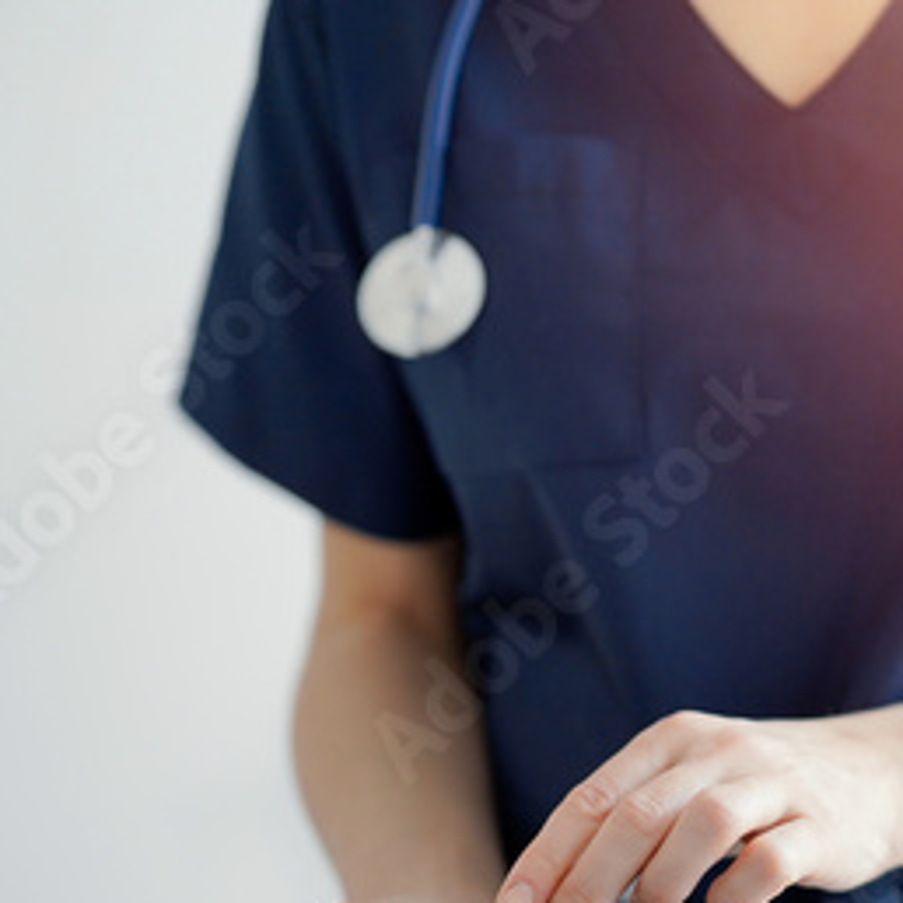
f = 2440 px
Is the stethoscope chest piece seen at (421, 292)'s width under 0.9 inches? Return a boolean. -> False
